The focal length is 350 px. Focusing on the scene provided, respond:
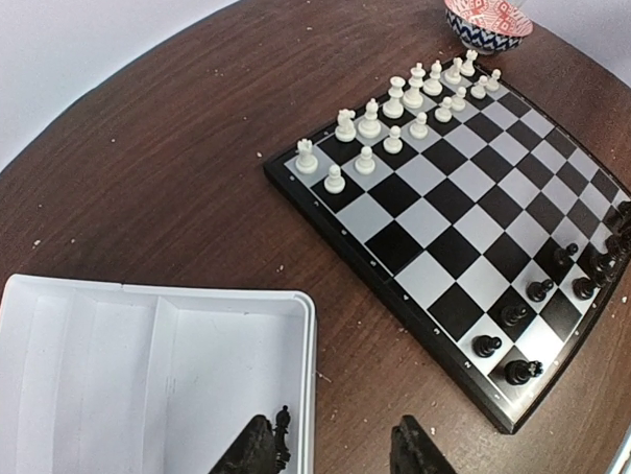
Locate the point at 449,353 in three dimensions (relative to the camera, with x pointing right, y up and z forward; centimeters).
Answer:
(8.8, -7.7, 21.2)

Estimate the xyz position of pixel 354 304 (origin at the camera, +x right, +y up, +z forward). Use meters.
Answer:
(0.028, -0.048, 0.248)

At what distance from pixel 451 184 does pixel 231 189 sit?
0.19m

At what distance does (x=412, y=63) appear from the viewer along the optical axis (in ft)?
1.21

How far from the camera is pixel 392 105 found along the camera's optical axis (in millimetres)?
300

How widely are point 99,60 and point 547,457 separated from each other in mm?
665

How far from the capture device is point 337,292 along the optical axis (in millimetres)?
252

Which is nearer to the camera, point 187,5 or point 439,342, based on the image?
point 439,342

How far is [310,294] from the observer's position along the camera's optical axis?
252mm

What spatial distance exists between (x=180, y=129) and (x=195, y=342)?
218 mm

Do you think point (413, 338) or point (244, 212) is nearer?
point (413, 338)

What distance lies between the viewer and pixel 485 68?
1.135ft

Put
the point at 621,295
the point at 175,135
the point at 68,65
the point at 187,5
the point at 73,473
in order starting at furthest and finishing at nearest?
the point at 187,5 → the point at 68,65 → the point at 175,135 → the point at 621,295 → the point at 73,473

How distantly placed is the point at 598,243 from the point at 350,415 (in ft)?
0.83

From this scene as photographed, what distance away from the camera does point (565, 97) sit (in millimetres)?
346

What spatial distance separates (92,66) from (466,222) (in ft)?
1.67

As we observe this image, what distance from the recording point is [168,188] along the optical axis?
303 millimetres

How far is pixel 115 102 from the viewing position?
369 millimetres

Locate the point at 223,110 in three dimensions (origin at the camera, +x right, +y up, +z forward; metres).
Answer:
(-0.096, 0.132, 0.344)

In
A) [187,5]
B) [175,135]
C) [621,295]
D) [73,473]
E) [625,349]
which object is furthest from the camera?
[187,5]

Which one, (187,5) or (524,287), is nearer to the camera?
(524,287)

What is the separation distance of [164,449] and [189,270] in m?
0.14

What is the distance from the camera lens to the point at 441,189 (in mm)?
268
